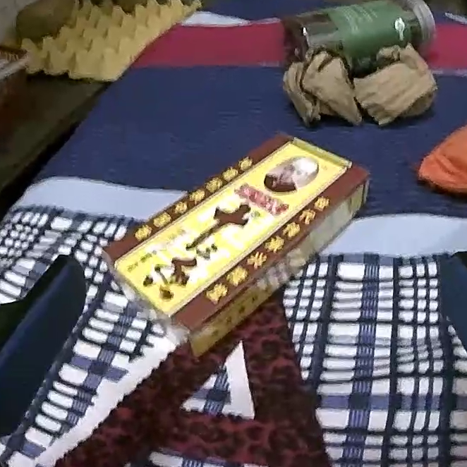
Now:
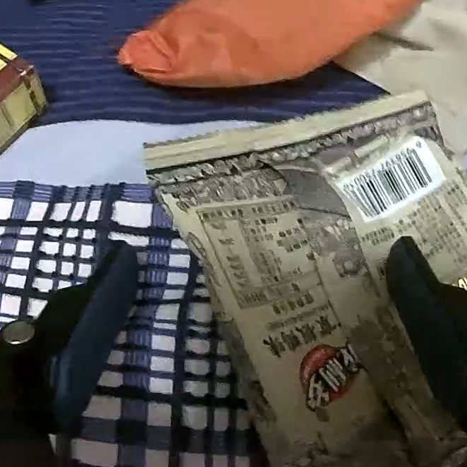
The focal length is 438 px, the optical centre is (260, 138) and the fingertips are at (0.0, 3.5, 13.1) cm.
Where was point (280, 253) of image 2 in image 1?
out of view
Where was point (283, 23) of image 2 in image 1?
out of view
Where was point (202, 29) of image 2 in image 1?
out of view
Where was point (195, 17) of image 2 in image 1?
[461, 147]
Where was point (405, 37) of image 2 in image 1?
out of view
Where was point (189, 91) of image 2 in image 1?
out of view
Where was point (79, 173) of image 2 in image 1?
[410, 247]
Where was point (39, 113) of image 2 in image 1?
[361, 208]
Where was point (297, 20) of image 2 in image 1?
out of view
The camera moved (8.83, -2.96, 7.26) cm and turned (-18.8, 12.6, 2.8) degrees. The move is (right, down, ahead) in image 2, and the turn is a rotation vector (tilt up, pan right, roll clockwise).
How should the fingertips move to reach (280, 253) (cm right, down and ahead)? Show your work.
In image 1: out of view, so can't triangulate
Depth ≈ 11.1 cm
Right of the camera = (x - centre x) × depth / focal length = (280 - 260) × 11.1 / 438 = 0.5 cm
Down from the camera = (y - centre y) × depth / focal length = (253 - 138) × 11.1 / 438 = 2.9 cm
Offset = (right, down, depth) - fingertips = (0.5, 2.9, 11.1) - (0.0, 3.5, 13.1) = (0.5, -0.6, -2.0) cm
Between the fingers? yes
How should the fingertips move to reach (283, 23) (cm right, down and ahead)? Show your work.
In image 1: out of view, so can't triangulate
Depth ≈ 16.5 cm
Right of the camera = (x - centre x) × depth / focal length = (283 - 260) × 16.5 / 438 = 0.9 cm
Down from the camera = (y - centre y) × depth / focal length = (23 - 138) × 16.5 / 438 = -4.3 cm
Offset = (right, down, depth) - fingertips = (0.9, -4.3, 16.5) - (0.0, 3.5, 13.1) = (0.9, -7.8, 3.4) cm
Between the fingers? no
